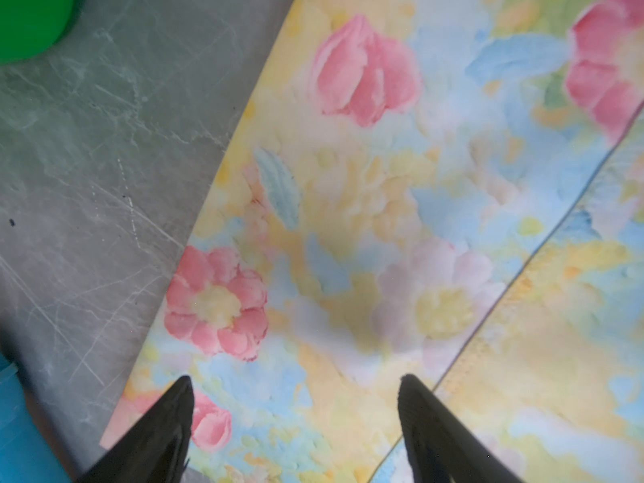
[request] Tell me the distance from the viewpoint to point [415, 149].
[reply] 10.5 cm.
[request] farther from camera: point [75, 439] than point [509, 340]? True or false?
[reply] True.
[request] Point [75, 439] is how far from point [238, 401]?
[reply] 12.4 cm.
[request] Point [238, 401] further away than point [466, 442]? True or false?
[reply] True.
